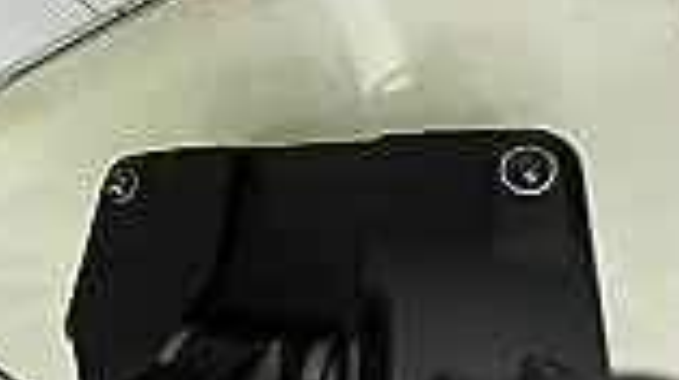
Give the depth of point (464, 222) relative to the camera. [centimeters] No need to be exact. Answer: Its depth is about 42cm.
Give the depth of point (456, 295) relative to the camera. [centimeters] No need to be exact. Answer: Its depth is about 40cm.
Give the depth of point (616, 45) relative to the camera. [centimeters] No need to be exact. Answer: Its depth is about 69cm.
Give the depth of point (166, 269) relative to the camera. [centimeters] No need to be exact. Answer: Its depth is about 51cm.
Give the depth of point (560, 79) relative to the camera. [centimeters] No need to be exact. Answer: Its depth is about 71cm.
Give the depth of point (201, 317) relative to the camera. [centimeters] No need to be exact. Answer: Its depth is about 47cm.
